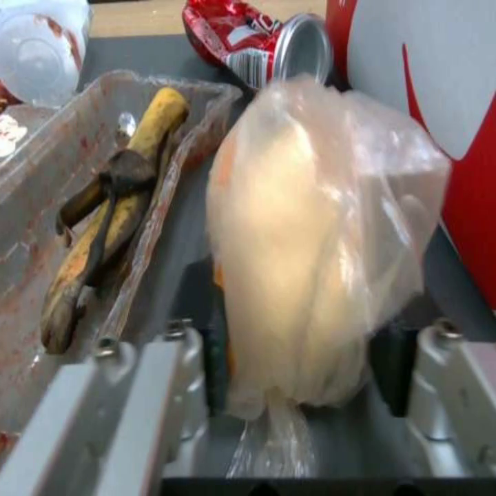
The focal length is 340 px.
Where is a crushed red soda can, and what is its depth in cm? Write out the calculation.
Pixel: (235, 36)
Edges: (186, 33), (332, 60)
Size in pixels = √((332 − 186)² + (60 − 33)²) = 148 px
Actual size ≈ 11.6 cm
Distance from the camera = focal length × actual size / size in pixels = 340 × 11.6 / 148 = 26.6 cm
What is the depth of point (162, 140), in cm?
17.1
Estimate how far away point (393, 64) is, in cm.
17.0
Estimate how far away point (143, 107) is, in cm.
23.2
